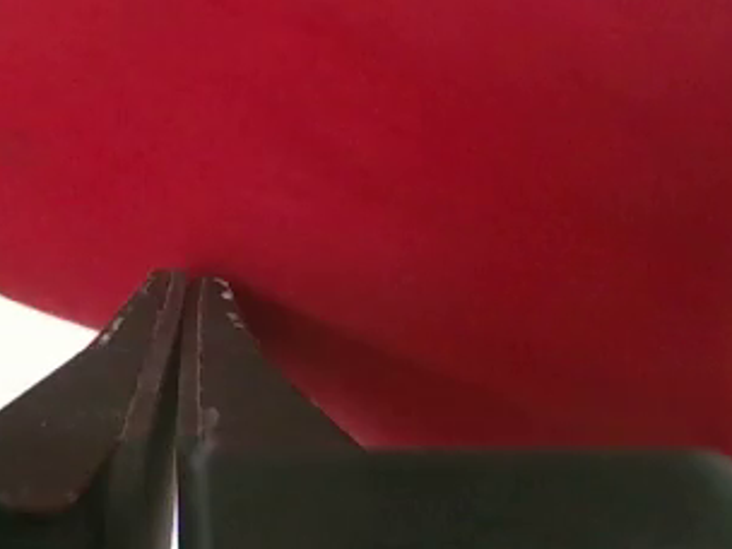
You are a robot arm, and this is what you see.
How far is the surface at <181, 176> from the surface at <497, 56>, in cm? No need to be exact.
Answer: 7 centimeters.
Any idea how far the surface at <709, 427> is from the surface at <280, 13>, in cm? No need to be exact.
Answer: 9 centimeters.
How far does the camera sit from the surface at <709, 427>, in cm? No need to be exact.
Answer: 14 centimeters.
